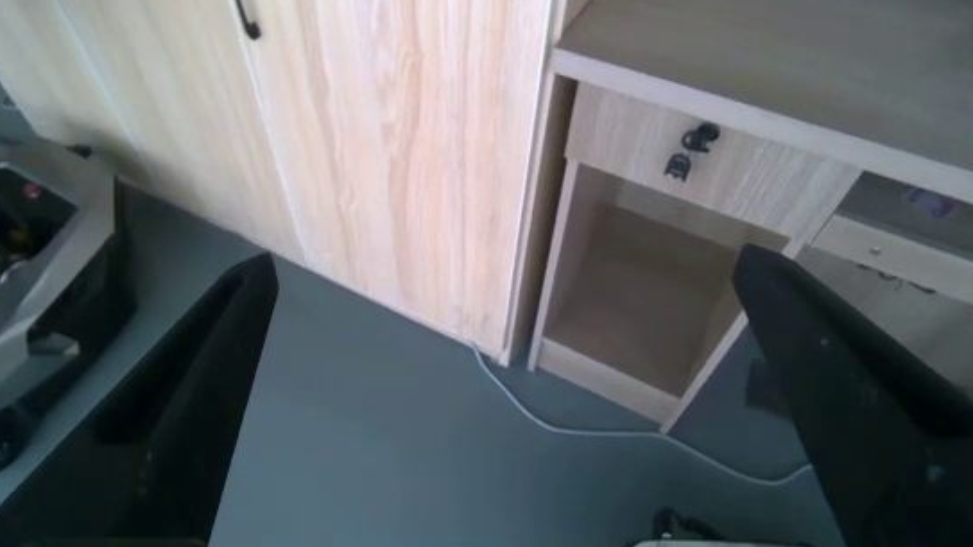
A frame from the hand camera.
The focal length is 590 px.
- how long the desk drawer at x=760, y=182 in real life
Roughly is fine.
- 30 centimetres.
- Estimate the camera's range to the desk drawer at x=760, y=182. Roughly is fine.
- 65 centimetres.
